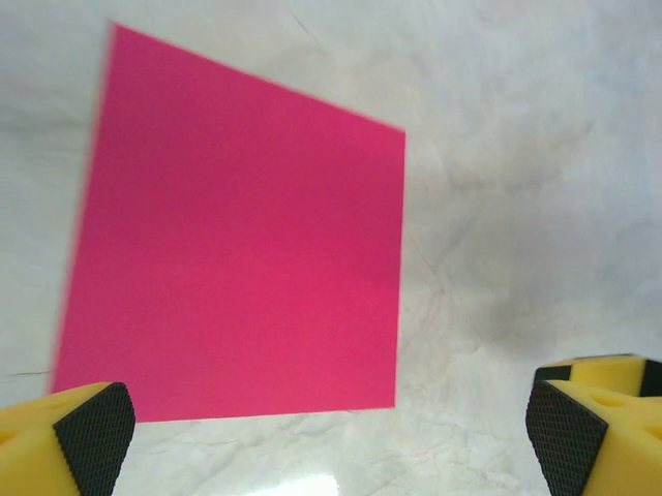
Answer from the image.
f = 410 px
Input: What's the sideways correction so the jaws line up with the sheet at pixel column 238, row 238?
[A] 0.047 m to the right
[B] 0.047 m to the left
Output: B
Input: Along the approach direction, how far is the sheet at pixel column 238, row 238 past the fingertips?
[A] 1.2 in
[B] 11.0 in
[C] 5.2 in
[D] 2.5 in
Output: C
